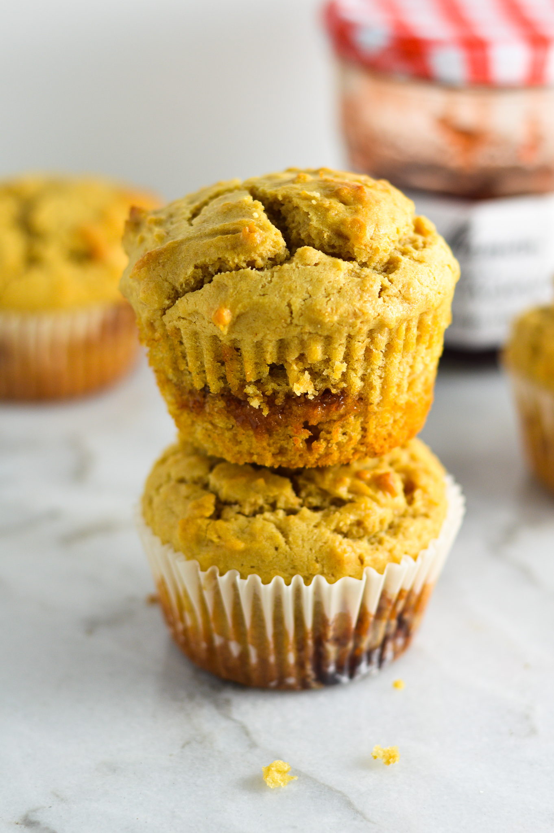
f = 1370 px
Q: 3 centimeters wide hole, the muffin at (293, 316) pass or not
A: No
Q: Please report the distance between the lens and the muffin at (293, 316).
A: 27.3 centimeters
